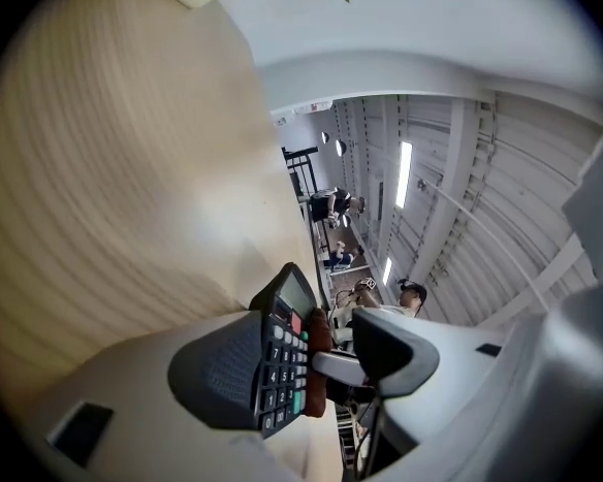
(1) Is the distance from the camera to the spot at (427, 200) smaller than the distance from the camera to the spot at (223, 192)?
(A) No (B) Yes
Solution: A
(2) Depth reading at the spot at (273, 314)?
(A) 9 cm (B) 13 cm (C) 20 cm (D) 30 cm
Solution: B
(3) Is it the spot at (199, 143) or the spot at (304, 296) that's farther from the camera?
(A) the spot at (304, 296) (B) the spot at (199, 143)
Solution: A
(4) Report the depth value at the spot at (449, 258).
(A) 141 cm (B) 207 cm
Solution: B
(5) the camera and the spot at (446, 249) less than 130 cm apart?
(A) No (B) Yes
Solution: A
